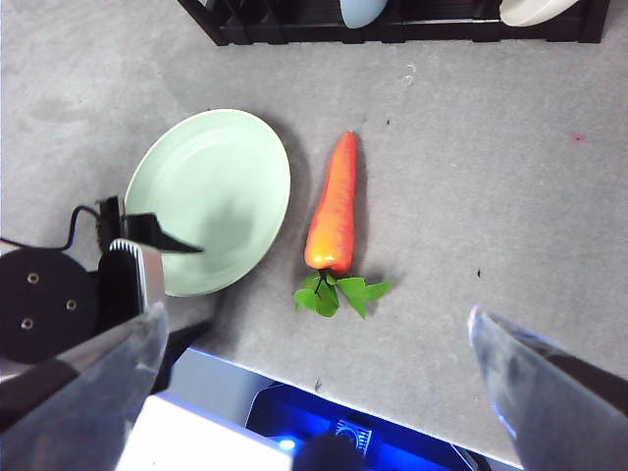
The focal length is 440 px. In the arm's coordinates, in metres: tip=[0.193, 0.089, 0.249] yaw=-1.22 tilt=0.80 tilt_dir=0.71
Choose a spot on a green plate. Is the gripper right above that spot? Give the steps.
Green plate: pixel (212, 179)
Where the gripper would land: (424, 373)
Gap right in the image ≈ -0.210 m
Gap up in the image ≈ 0.204 m
Image right, in the arm's axes = (cos(yaw), sin(yaw)) = (cos(-1.22), sin(-1.22)) = (0.344, -0.939)
Image up, in the arm's axes = (-sin(yaw), cos(yaw)) = (0.939, 0.344)
Move = gap right × image right + gap up × image up = -0.210 × (0.344, -0.939) + 0.204 × (0.939, 0.344) = (0.119, 0.267) m
Target = tip + move = (0.193, 0.089) + (0.119, 0.267) = (0.312, 0.356) m
Distance to move = √(0.119² + 0.267²) = 0.292 m
Lined up (within 0.02 m)? 0.292 ≥ 0.02, so no
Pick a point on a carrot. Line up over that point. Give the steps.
Carrot: pixel (330, 235)
Where the gripper would land: (424, 373)
Gap right in the image ≈ -0.064 m
Gap up in the image ≈ 0.108 m
Image right, in the arm's axes = (cos(yaw), sin(yaw)) = (cos(-1.22), sin(-1.22)) = (0.344, -0.939)
Image up, in the arm's axes = (-sin(yaw), cos(yaw)) = (0.939, 0.344)
Move = gap right × image right + gap up × image up = -0.064 × (0.344, -0.939) + 0.108 × (0.939, 0.344) = (0.079, 0.097) m
Target = tip + move = (0.193, 0.089) + (0.079, 0.097) = (0.272, 0.186) m
Distance to move = √(0.079² + 0.097²) = 0.125 m
Lined up before the move (within 0.02 m)? 0.125 ≥ 0.02, so no
